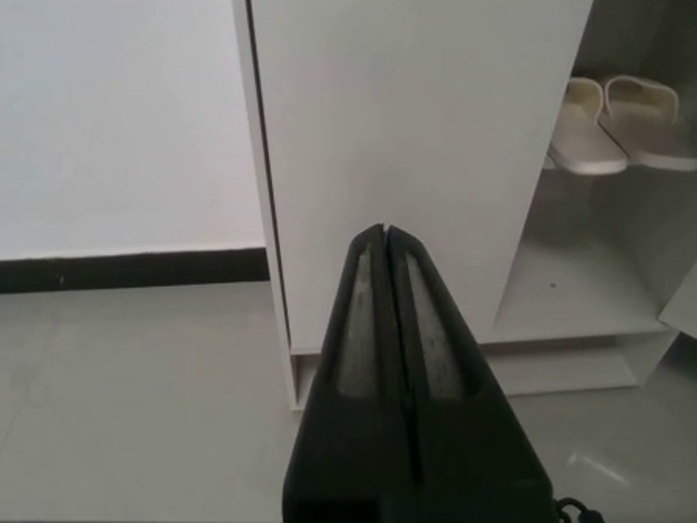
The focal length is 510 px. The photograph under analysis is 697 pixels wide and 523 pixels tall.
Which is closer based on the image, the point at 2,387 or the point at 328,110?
the point at 328,110

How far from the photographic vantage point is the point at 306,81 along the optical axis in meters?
0.361

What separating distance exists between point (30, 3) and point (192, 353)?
475 millimetres

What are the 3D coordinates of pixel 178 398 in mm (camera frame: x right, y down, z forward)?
(-234, 187, 693)

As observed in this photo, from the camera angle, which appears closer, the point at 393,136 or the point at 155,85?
the point at 393,136

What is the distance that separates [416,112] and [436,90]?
0.021 metres

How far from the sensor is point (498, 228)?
483 millimetres

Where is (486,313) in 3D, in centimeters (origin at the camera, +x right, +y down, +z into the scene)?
(15.2, 5.7, 56.7)

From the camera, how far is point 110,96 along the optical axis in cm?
63.4

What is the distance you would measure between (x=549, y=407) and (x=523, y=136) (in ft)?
1.402

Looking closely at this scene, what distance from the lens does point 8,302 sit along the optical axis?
808mm

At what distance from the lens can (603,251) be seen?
0.714 metres

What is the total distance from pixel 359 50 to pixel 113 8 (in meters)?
0.375

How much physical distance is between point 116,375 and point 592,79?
0.710 metres

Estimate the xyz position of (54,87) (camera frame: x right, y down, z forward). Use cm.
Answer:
(-36.3, -21.5, 62.2)

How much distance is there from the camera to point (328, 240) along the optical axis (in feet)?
1.520

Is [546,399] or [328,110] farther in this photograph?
[546,399]

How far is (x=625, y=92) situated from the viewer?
56.5 cm

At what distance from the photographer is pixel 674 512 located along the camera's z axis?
0.598m

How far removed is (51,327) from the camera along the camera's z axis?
773mm

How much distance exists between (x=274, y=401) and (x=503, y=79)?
19.62 inches
